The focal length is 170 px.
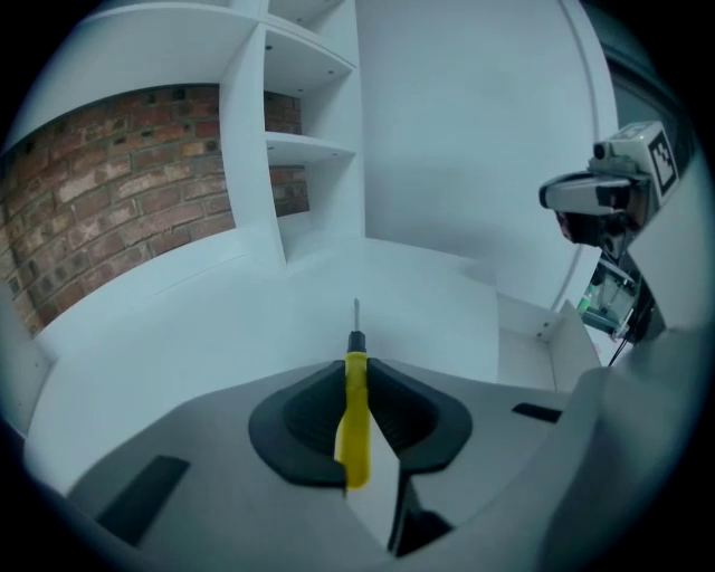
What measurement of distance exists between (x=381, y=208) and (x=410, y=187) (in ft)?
0.566

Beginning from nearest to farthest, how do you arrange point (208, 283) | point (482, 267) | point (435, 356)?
point (435, 356), point (208, 283), point (482, 267)

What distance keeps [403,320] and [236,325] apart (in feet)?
0.722

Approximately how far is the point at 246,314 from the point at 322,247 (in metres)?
0.267

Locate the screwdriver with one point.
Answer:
[354, 420]

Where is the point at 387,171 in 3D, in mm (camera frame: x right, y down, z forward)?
(136, -498, 668)

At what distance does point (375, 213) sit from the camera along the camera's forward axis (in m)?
0.798

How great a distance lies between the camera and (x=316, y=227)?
0.588 m

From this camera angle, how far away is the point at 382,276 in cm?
30.3

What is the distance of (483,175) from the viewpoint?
465mm

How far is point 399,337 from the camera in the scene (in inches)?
7.16

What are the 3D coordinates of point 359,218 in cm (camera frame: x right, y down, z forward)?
(0.7, -19.0, 48.0)

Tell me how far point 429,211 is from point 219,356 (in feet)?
2.555

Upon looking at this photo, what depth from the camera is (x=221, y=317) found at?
204 millimetres

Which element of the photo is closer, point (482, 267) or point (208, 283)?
point (208, 283)

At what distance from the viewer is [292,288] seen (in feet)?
0.879

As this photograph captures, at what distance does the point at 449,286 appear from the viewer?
0.270m

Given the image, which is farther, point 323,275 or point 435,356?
point 323,275
